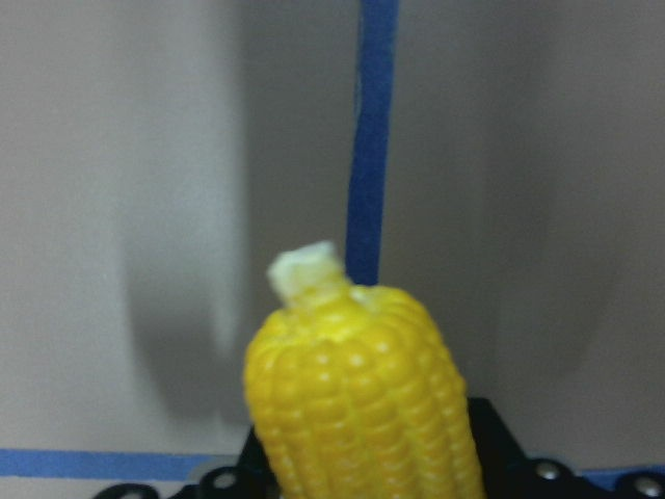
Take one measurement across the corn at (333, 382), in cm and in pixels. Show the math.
Real size ≈ 5.0 cm
Edge pixels: (246, 399), (451, 361)
Size in pixels = √((451 - 246)² + (399 - 361)²) = 208 px
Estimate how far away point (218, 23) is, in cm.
12.5
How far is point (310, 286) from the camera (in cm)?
11.5
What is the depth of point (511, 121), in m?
0.134
